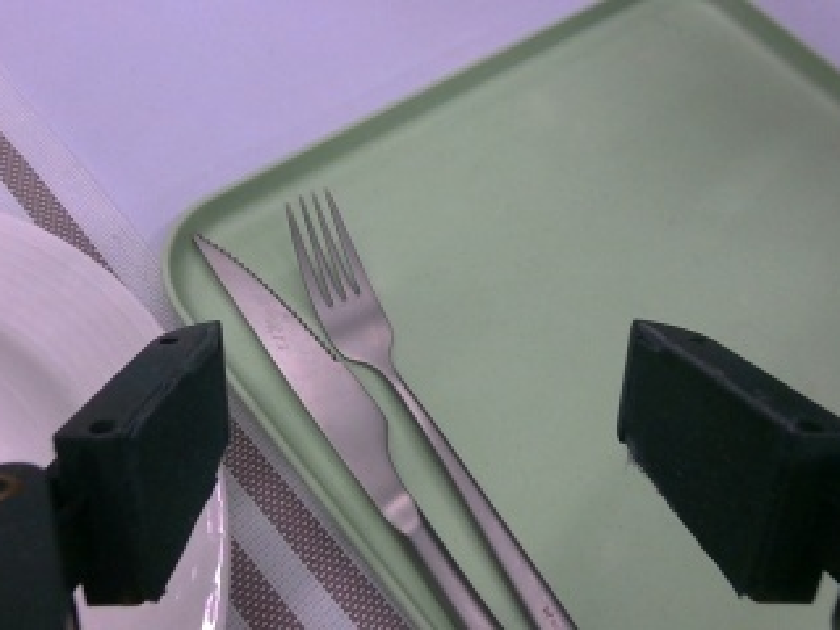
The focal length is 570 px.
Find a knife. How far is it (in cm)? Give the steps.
Position in the image: (345, 410)
Edges: (329, 442), (378, 407)
Size in pixels = sqrt((378 - 329)^2 + (442 - 407)^2) = 60 px
Physical size: about 2.1 cm
Depth = focal length * physical size / size in pixels = 570 * 2.1 / 60 = 19.9 cm
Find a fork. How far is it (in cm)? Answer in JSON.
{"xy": [332, 269], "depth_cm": 22.0}
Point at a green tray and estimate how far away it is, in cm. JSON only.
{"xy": [649, 171], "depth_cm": 27.8}
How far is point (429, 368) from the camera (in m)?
0.210
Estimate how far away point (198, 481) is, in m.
0.086
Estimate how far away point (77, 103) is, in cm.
23.5
